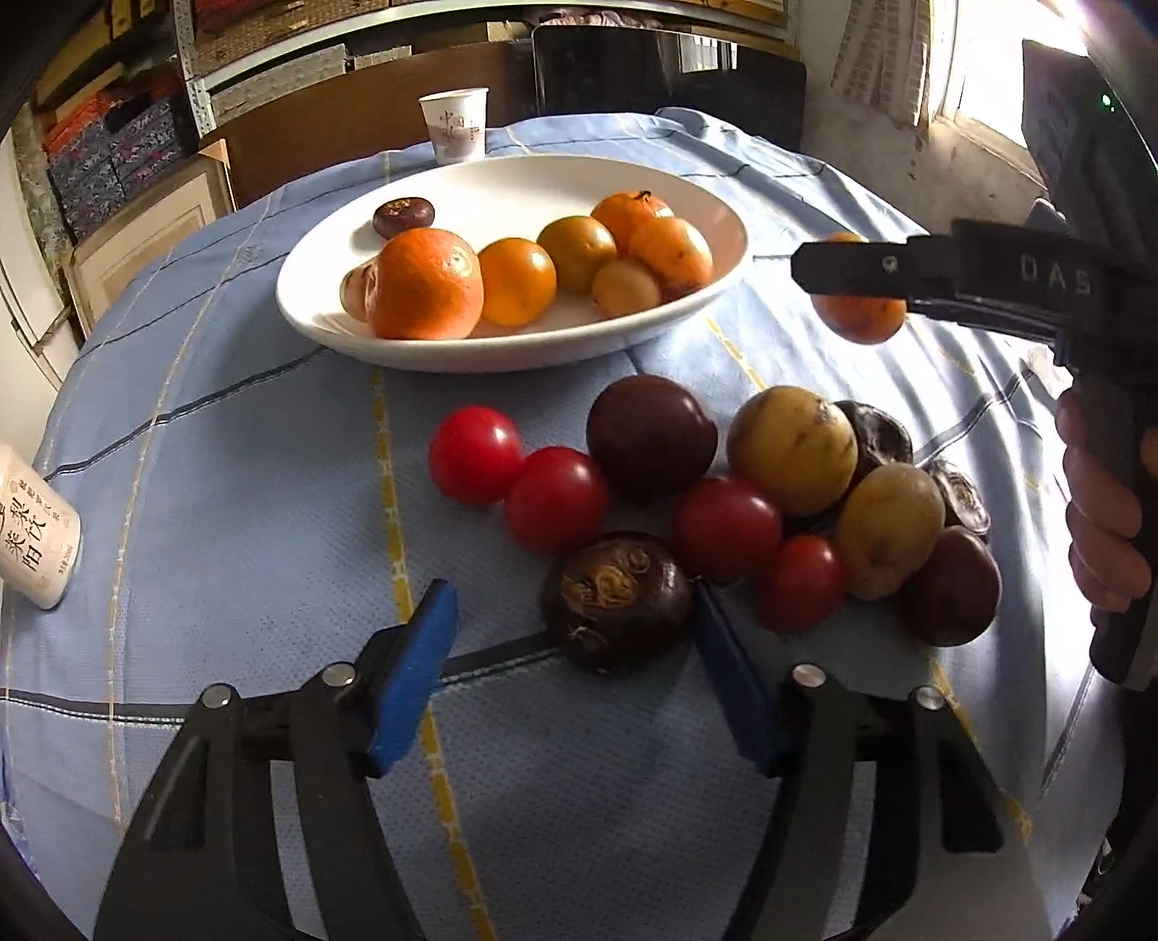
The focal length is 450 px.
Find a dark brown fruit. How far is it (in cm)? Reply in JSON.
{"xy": [616, 612], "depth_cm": 10.6}
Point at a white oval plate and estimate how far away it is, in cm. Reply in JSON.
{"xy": [531, 351], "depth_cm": 14.0}
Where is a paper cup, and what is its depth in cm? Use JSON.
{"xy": [454, 125], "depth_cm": 33.7}
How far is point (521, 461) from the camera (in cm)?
13.7
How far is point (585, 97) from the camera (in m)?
0.898
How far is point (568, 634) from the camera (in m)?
0.105
